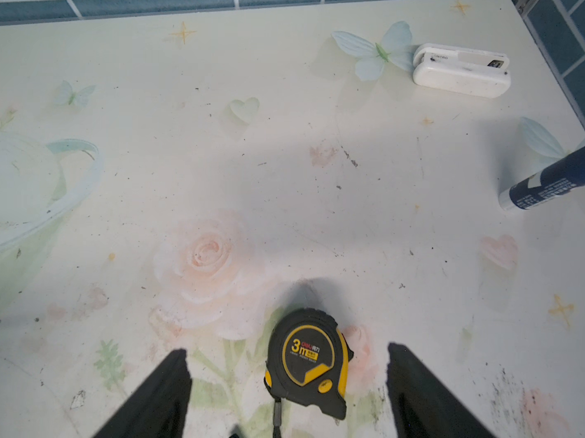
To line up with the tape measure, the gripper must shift right.
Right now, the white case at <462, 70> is 36 centimetres from the gripper tips.
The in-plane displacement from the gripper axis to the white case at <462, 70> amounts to 20 centimetres right and 7 centimetres up.
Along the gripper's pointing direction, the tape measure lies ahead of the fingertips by 7 centimetres.
